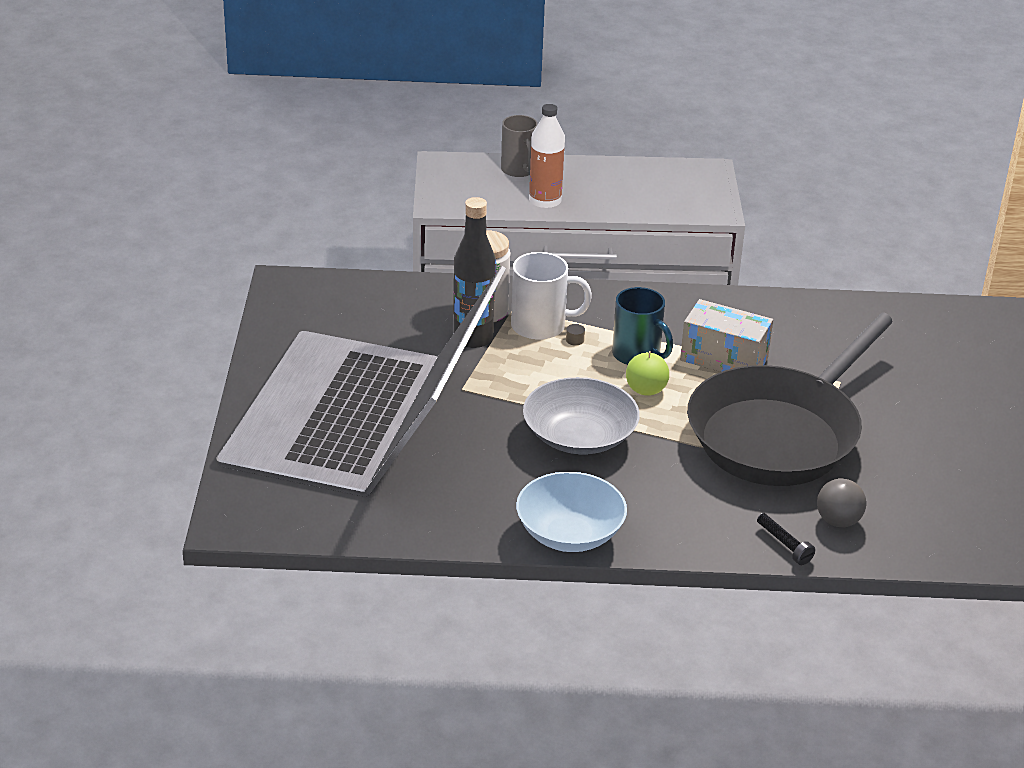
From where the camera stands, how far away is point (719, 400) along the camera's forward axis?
8.828ft

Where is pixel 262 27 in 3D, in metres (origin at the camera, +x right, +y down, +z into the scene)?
(-0.680, -0.972, 5.181)

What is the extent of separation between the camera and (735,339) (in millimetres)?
2728

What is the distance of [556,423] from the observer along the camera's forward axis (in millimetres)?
2653

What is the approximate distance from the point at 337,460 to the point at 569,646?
1.071 metres

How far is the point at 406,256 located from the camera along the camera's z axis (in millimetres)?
4552

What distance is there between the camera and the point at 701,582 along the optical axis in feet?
7.983

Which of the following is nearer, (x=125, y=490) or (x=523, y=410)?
(x=523, y=410)

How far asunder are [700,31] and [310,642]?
2738 mm

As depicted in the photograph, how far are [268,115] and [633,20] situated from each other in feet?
3.935

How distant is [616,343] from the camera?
2775 mm

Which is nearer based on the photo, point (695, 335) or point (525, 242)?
point (695, 335)

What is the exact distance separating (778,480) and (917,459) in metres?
0.219

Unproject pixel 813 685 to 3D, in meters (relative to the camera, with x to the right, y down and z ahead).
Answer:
(0.546, 0.546, 3.443)

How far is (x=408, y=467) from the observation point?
8.449ft

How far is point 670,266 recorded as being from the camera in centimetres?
386.8

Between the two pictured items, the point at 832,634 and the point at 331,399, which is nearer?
the point at 331,399
